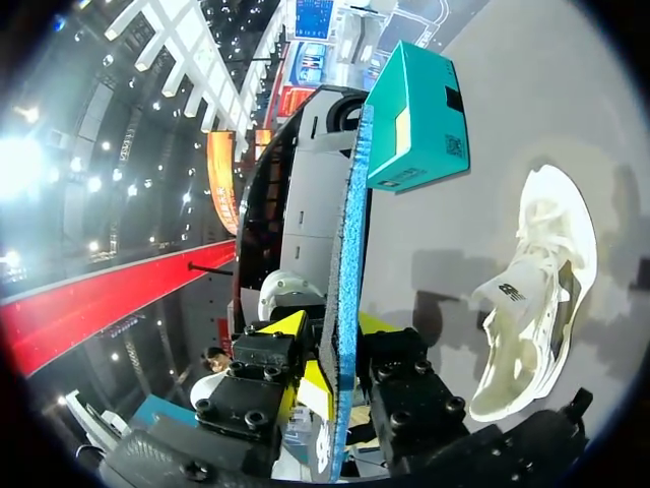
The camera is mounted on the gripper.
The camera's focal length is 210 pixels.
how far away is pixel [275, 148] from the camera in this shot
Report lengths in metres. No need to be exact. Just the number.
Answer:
2.5
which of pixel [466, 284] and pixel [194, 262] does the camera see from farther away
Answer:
pixel [194, 262]
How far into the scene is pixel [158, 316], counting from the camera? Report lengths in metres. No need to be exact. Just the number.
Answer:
4.1
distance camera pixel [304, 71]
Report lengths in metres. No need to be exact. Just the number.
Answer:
5.2
